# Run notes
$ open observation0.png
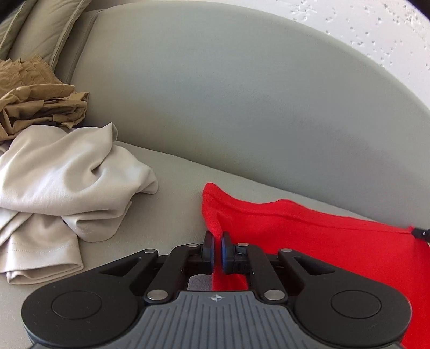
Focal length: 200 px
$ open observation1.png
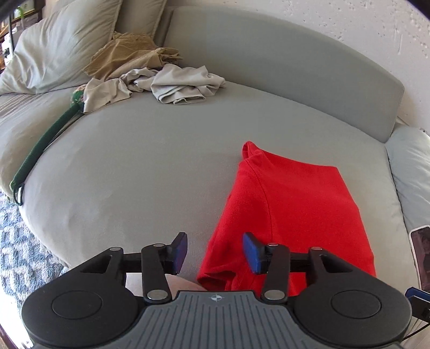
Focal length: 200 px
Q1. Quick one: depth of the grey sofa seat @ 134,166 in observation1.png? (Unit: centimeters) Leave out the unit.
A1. 26.1

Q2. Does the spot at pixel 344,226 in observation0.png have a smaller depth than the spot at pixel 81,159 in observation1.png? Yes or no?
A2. Yes.

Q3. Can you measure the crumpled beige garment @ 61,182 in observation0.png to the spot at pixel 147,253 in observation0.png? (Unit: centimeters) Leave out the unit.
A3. 10.0

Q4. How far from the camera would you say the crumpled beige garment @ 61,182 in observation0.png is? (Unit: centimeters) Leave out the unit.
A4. 12.2

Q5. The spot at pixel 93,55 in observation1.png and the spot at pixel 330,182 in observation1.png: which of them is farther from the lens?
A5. spot at pixel 93,55 in observation1.png

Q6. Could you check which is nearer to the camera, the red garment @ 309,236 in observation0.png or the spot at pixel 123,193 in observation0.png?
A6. spot at pixel 123,193 in observation0.png

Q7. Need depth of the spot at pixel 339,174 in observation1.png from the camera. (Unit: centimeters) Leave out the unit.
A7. 29.7

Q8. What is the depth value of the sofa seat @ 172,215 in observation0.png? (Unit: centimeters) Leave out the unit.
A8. 17.7

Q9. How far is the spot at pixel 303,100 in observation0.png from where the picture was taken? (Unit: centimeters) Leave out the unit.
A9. 25.8

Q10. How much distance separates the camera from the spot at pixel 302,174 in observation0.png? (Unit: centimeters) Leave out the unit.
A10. 28.2

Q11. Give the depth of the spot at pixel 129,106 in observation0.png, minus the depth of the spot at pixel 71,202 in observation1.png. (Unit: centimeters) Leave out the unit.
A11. 9.6

